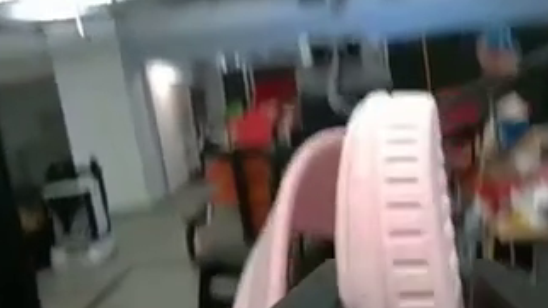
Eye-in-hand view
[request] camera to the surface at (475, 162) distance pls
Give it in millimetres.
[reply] 2175 millimetres.
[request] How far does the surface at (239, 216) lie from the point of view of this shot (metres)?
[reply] 2.631 metres.
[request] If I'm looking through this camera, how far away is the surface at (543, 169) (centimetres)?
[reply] 253.9 centimetres.
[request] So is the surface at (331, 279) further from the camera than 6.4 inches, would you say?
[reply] No.
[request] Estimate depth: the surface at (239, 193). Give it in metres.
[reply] 2.598 metres.
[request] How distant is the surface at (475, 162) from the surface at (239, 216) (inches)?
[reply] 43.9 inches.
